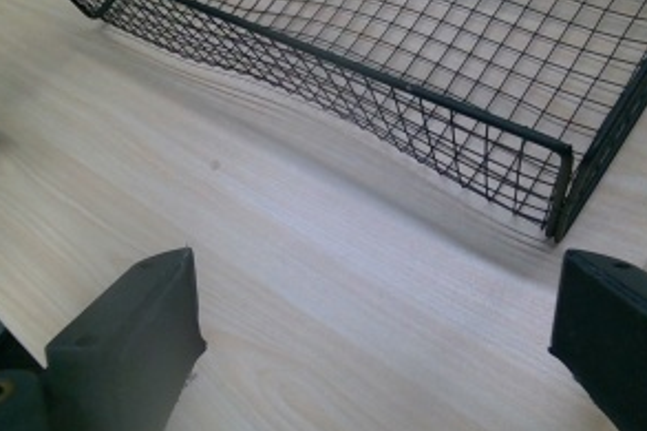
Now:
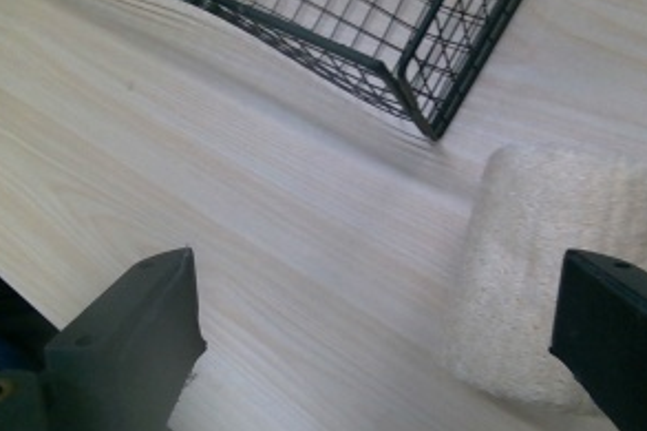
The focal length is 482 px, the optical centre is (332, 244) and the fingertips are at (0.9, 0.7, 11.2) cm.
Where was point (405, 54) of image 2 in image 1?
[597, 139]
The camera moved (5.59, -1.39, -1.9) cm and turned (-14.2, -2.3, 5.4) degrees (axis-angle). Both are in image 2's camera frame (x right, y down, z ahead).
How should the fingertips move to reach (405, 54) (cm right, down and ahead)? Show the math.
Match in image 1: (597, 139)
Lens distortion: small
Without the rotation = (597, 139) rotated by (14.2, 2.3, -5.4) degrees = (633, -31)
Shift in x = 633 - 405 = 228 px
Pixels from centre = 633 - 332 = 301 px
Depth = (focal length · move right - pixels from centre · move ahead) / shift = (482 · 5.59 - 301 · (-1.9)) / 228 = (2694.38 - (-571.9)) / 228 = 3266.28 / 228 = 14.3 cm
Right of the camera = (x - centre x) · depth / focal length = (405 - 332) · 14.3 / 482 = 2.2 cm
Down from the camera = (y - centre y) · depth / focal length = (54 - 244) · 14.3 / 482 = -5.6 cm
From the fingertips = (right, down, depth) - fingertips = (2.2, -5.6, 14.3) - (0.9, 0.7, 11.2) = (1.3, -6.3, 3.1) cm
Would the fingertips close on that exact spot? no
